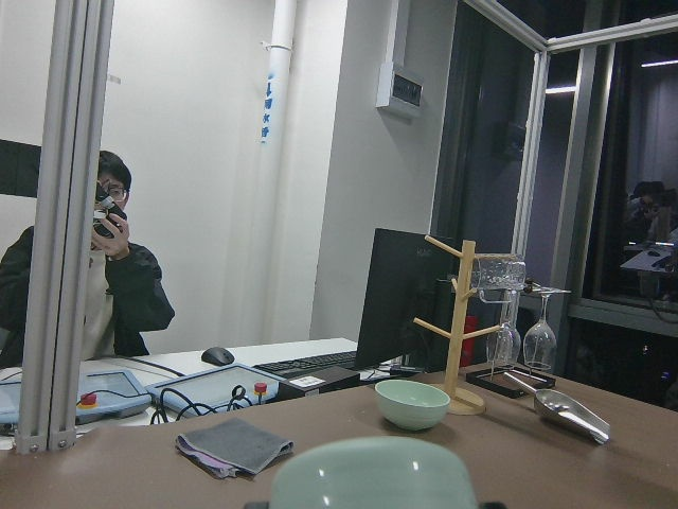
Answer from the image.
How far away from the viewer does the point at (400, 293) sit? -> approximately 121.0 cm
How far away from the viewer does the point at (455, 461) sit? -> approximately 15.4 cm
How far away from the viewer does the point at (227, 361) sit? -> approximately 143.0 cm
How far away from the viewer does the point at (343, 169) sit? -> approximately 265.9 cm
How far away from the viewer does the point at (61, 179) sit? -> approximately 61.4 cm
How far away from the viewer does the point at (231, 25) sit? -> approximately 278.7 cm
